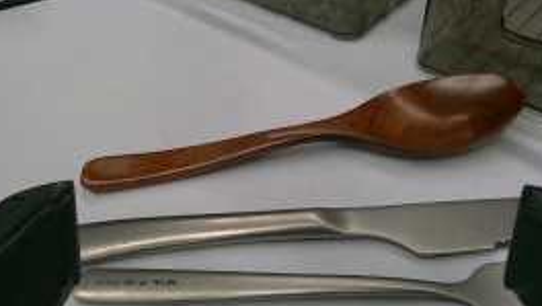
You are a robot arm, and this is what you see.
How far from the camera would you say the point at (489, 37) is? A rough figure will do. 19 centimetres from the camera.
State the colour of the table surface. The table surface is white.
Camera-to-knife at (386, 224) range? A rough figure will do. The depth is 16 centimetres.
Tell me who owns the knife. Can't tell from the photo.
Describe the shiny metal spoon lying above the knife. The spoon above the knife is not metal; it looks like brown wood.
